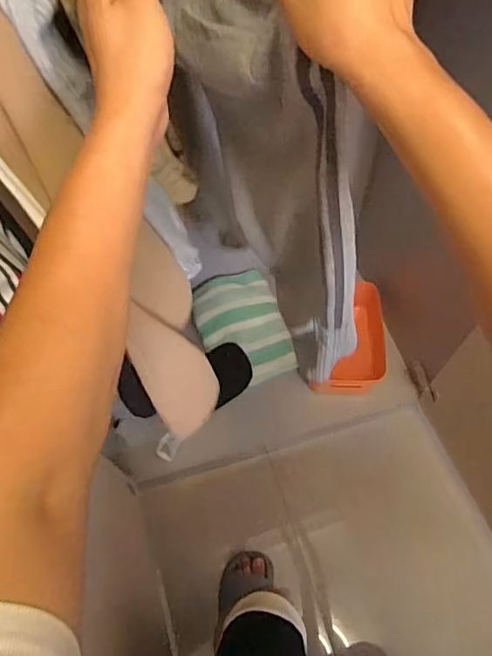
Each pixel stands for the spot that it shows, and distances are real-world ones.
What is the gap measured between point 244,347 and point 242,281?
211 millimetres

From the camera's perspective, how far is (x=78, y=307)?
305mm

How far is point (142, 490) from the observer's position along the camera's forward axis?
127.3cm

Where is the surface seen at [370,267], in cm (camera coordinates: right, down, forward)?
(37.6, -18.3, 147.0)

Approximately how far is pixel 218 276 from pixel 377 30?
118.1 centimetres

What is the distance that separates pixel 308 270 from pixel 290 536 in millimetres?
1407

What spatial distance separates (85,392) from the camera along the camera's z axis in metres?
0.310

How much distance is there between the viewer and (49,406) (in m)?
0.293

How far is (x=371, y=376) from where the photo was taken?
135.9 centimetres

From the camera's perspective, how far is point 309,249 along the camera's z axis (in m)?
0.572

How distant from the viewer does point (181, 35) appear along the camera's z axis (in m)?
0.451

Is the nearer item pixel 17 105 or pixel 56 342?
pixel 56 342

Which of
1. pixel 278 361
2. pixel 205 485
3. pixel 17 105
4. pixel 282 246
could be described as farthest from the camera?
pixel 205 485

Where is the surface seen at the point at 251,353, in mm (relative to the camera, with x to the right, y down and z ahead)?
(16, 72, 1367)

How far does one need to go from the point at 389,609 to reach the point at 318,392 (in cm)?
72.8

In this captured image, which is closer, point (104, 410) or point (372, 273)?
point (104, 410)

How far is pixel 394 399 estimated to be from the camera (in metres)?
1.351

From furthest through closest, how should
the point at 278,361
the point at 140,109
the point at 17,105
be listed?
the point at 278,361 → the point at 17,105 → the point at 140,109

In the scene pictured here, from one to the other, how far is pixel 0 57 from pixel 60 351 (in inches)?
8.55

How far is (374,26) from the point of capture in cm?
27.5

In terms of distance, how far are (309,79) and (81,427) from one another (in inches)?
11.48

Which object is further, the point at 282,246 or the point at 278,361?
the point at 278,361

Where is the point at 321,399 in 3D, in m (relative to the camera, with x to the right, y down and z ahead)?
(0.219, 0.209, 1.413)
